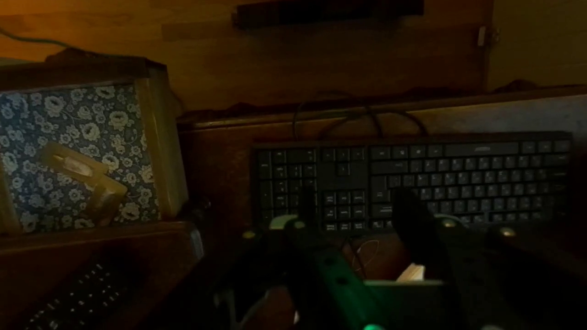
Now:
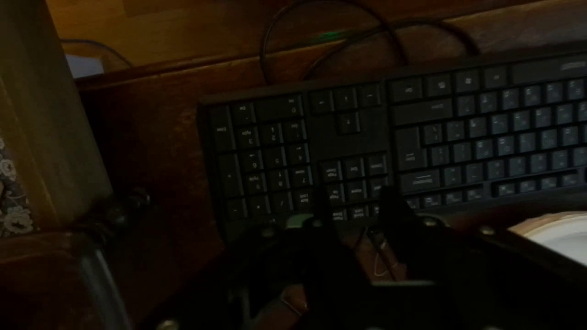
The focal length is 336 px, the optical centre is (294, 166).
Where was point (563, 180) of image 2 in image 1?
[474, 219]
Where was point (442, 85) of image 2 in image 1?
[402, 152]
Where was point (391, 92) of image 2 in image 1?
[370, 154]
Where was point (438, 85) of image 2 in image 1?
[400, 152]
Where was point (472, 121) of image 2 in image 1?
[419, 176]
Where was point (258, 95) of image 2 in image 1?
[290, 148]
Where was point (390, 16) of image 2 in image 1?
[374, 105]
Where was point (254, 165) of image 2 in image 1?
[281, 189]
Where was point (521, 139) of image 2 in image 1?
[449, 190]
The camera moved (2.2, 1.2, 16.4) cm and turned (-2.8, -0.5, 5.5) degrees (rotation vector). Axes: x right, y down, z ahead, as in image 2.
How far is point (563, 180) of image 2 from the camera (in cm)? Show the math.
In image 1: (474, 219)
Lens distortion: small
Without the rotation = (474, 219) rotated by (2.8, 0.5, -5.5) degrees = (480, 185)
Disparity in x = 480 - 563 = -83 px
Pixels from centre = 480 - 294 = 186 px
Depth = (focal length · move right - pixels from centre · move ahead) / disparity = (336 · 2.2 - 186 · 16.4) / (-83) = (739.2 - 3050.4) / (-83) = -2311.2 / (-83) = 27.8 cm
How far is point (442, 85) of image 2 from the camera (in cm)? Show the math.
In image 1: (402, 152)
Lens distortion: small
Without the rotation = (402, 152) rotated by (2.8, 0.5, -5.5) degrees = (403, 125)
Disparity in y = 125 - 85 = 40 px
Pixels from centre = 125 - 166 = -41 px
Depth = (focal length · move down - pixels from centre · move ahead) / disparity = (336 · 1.2 - (-41) · 16.4) / 40 = (403.2 - (-672.4)) / 40 = 1075.6 / 40 = 26.9 cm
